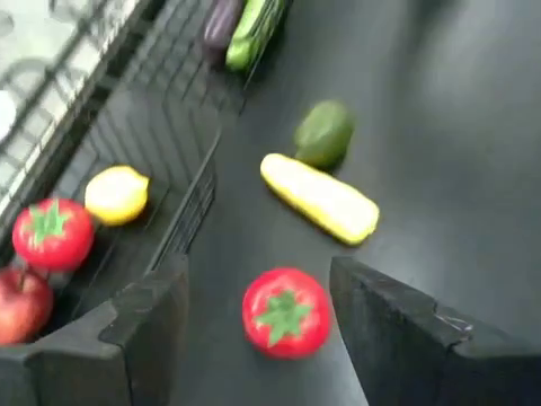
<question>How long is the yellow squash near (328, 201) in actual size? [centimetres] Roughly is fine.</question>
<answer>12 centimetres</answer>
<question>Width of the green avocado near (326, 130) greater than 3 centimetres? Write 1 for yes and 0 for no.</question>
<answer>1</answer>
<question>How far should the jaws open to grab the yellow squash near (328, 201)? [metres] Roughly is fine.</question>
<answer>0.04 metres</answer>
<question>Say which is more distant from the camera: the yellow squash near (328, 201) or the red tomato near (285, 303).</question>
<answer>the yellow squash</answer>
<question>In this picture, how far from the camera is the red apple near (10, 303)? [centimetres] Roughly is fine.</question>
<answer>31 centimetres</answer>
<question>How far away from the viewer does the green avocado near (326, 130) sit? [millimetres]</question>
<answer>340 millimetres</answer>
